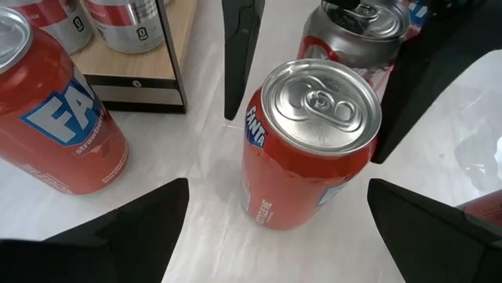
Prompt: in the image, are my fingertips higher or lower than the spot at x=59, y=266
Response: In the image, the fingertips appear higher than the spot at x=59, y=266.

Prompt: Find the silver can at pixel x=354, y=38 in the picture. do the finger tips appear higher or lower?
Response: In the picture, the finger tips appear lower than the silver can at pixel x=354, y=38.

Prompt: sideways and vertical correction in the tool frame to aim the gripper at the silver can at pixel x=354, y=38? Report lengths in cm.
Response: The alignment correction needed for the silver can at pixel x=354, y=38 in the end effector's frame is 4.8 cm to the right and 6.3 cm up.

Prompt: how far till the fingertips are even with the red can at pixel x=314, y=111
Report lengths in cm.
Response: The red can at pixel x=314, y=111: 1.2 cm.

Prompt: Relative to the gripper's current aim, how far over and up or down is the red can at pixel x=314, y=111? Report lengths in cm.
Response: Shift 1.7 cm to the right and 3.1 cm up.

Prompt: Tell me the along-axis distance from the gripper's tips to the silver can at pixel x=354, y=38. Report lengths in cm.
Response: Around 6.0 cm forward.

